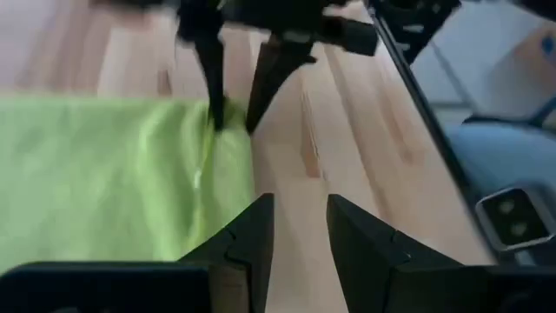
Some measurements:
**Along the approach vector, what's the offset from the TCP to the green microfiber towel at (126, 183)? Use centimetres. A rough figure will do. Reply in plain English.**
The approach-axis offset between the TCP and the green microfiber towel is 7 cm.

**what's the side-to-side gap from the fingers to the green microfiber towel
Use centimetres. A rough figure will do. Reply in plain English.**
Seen from the wrist camera, the green microfiber towel is offset from the fingertips by 11 cm left.

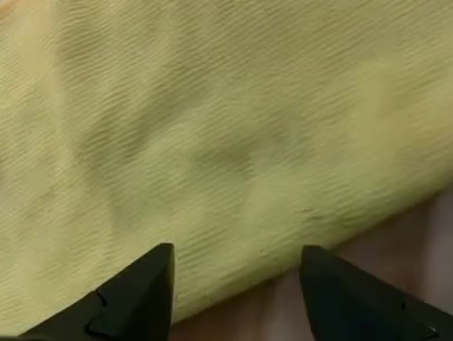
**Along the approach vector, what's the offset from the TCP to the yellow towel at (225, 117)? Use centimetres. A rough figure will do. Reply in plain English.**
The approach-axis offset between the TCP and the yellow towel is 4 cm.

